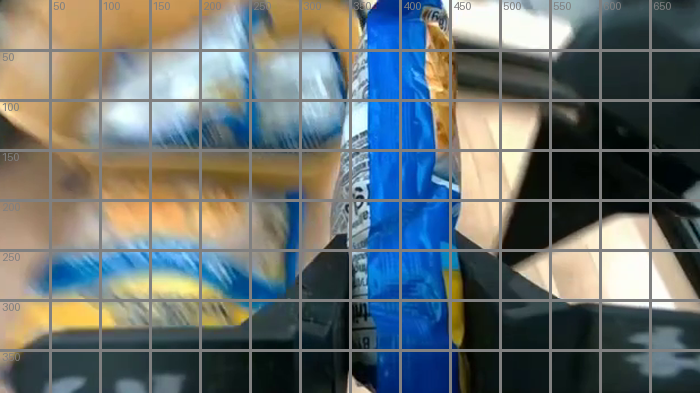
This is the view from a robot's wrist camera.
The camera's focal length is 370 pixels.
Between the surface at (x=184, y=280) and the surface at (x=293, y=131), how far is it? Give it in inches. 4.2 in
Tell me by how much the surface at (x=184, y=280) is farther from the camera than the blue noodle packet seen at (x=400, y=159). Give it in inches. 4.2 in
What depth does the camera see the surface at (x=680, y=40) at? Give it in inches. 2.7 in
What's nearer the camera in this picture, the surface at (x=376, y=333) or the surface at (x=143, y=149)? the surface at (x=376, y=333)
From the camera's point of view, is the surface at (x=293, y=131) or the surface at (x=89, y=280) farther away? the surface at (x=293, y=131)
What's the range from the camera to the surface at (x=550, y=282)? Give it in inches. 11.5 in
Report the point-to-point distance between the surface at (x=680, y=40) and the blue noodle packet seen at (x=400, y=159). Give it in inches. 2.2 in
